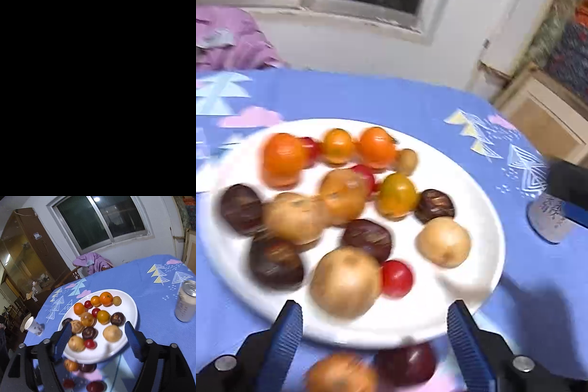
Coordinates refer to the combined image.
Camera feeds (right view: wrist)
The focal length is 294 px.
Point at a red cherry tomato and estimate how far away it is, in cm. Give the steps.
Position in the image: (396, 277)
Edge pixels: (397, 259), (398, 299)
Size in the image = sqrt((398 - 397)**2 + (299 - 259)**2) = 40 px
True size ~ 2.8 cm
Depth = focal length * true size / size in the image = 294 * 2.8 / 40 = 20.6 cm
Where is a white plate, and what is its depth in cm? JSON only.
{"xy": [479, 225], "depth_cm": 26.7}
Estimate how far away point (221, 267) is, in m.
0.158
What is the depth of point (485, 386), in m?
0.072
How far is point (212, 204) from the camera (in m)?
0.191
